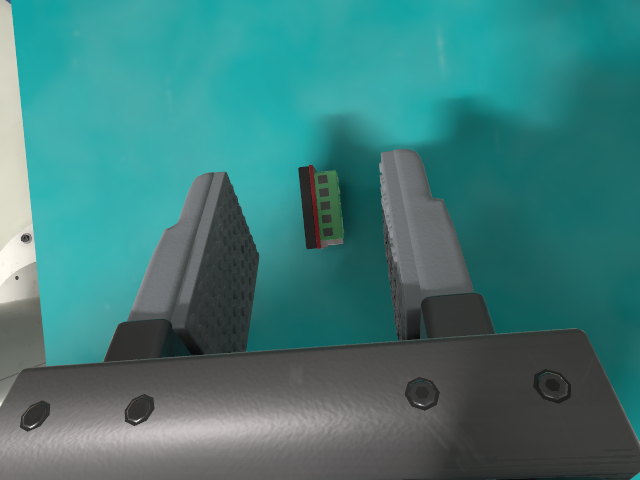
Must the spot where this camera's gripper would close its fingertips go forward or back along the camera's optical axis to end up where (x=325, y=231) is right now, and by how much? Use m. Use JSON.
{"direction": "forward", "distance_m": 0.027}

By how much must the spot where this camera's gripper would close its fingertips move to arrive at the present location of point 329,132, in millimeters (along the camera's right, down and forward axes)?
(7, -40, 64)

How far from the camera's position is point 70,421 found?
6.6 centimetres

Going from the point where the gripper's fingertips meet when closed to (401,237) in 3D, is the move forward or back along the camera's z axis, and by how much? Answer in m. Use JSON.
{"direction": "back", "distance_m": 0.039}

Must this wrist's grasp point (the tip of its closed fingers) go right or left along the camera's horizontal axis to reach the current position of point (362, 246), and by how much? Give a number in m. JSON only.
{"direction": "right", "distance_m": 0.022}

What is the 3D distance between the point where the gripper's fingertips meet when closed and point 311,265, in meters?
0.068

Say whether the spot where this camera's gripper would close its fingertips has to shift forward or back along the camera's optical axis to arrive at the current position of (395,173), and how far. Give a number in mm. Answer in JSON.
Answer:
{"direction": "back", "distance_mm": 24}

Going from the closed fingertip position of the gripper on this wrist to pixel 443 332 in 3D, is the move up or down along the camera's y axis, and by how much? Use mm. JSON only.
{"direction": "down", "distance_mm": 25}

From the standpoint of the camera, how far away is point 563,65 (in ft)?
0.602

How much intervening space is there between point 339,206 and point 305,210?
0.013m

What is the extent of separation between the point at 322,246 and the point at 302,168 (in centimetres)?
3.1

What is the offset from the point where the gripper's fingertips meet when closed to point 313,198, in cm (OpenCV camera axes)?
(0.0, -0.6, 2.8)

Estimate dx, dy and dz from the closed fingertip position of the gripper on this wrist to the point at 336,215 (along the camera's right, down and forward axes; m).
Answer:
(0.008, 0.000, 0.027)

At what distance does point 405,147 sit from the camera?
0.191 metres

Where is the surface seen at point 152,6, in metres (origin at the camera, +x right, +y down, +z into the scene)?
(-0.081, -0.113, 0.203)

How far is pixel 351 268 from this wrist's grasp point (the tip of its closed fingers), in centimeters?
6.9

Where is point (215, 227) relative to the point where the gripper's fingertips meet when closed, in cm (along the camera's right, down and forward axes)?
(-2.4, 0.6, -2.4)

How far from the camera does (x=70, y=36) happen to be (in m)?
0.208

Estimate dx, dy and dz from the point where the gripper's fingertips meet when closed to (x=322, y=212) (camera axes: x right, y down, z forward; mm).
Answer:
(3, -1, 28)
